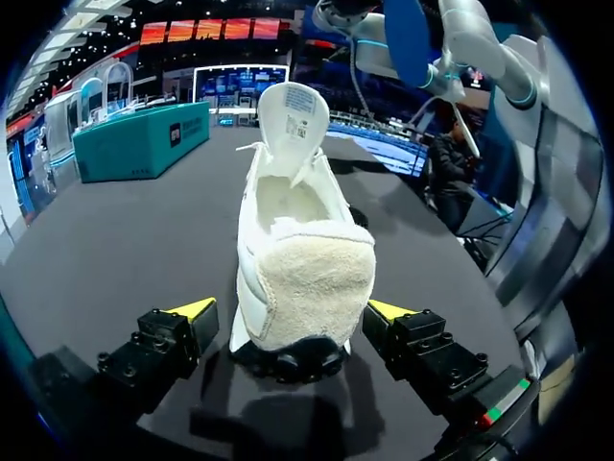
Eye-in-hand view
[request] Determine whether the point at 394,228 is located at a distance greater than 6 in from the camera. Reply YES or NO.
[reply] YES
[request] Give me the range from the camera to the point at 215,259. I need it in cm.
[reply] around 20.3 cm
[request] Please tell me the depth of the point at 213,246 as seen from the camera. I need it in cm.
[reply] around 21.8 cm
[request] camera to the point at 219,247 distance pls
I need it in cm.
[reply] around 21.8 cm
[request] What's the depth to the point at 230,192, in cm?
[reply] around 32.1 cm
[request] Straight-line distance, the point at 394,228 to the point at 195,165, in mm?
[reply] around 431 mm
